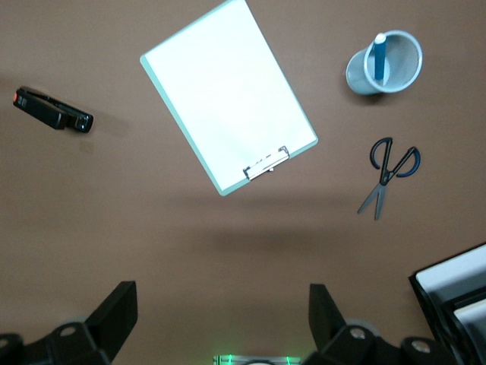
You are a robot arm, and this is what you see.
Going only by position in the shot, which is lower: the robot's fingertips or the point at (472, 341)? the point at (472, 341)
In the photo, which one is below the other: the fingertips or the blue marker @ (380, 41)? the fingertips
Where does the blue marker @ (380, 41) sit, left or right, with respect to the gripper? right
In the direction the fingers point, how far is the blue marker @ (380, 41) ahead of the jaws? 29.3 centimetres
